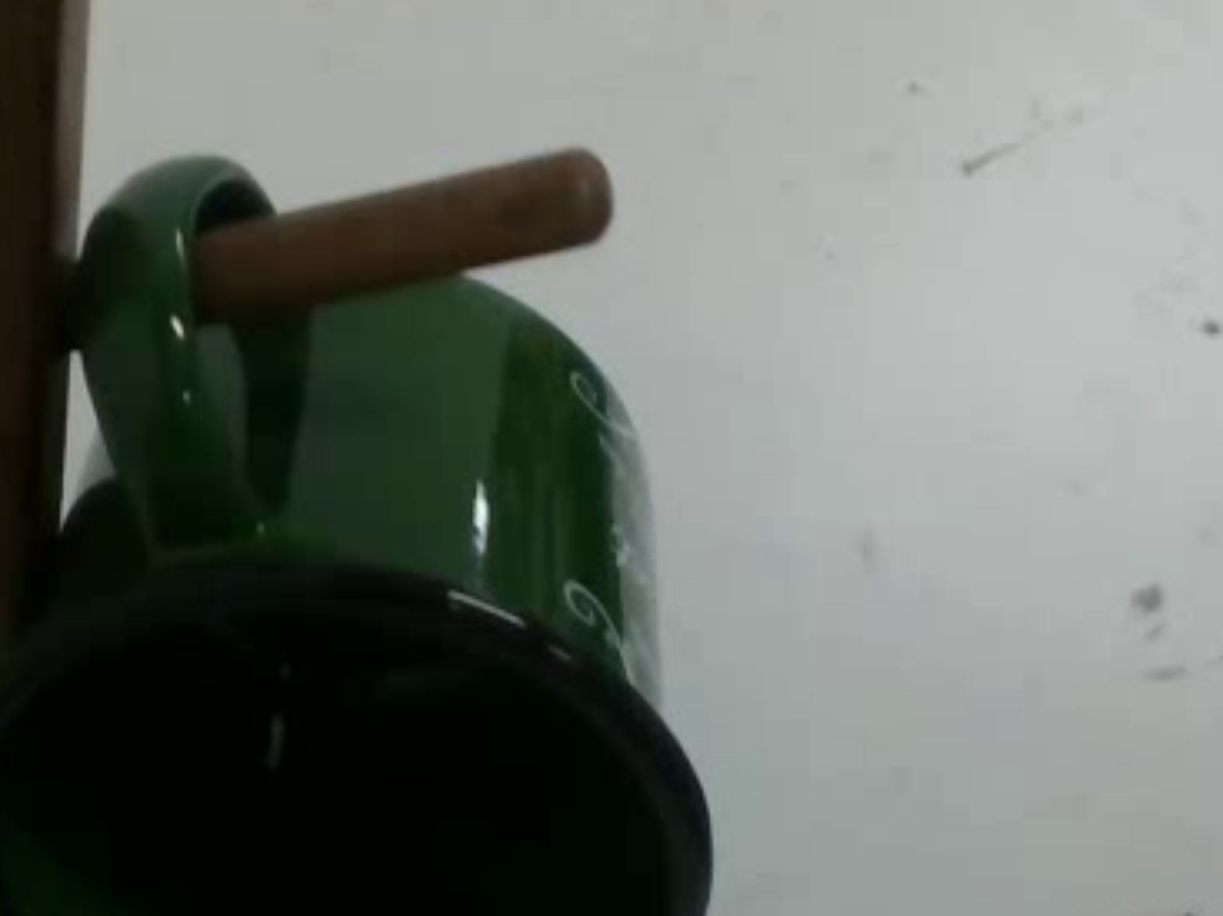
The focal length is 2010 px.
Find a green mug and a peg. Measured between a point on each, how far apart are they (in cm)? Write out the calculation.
Green mug: at (331, 737), depth: about 29.0 cm
Peg: at (398, 228), depth: about 20.1 cm
Offset in the image plane: about 5.0 cm
Depth offset = 29.0 - 20.1 = 8.9 cm
Straight-line distance = sqrt(offset in the image plane^2 + depth offset^2) = sqrt(5.0^2 + 8.9^2) = 10.2 cm
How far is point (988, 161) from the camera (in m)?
0.522
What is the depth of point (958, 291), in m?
0.487
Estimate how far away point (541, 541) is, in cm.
21.7
